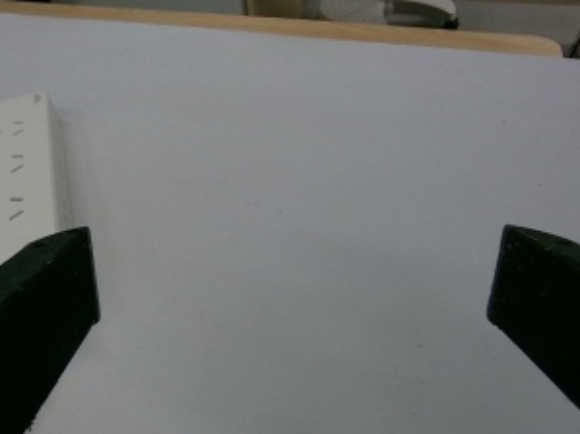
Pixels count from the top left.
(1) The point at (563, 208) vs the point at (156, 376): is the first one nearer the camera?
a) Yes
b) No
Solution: b
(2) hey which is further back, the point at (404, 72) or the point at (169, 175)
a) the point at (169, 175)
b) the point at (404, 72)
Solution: b
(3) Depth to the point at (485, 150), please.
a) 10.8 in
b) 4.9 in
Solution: a
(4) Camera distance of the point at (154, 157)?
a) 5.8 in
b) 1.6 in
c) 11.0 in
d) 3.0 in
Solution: c
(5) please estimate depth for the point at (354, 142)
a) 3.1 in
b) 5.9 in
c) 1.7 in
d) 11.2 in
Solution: d
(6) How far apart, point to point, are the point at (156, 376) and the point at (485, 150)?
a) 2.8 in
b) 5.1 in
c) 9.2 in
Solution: c
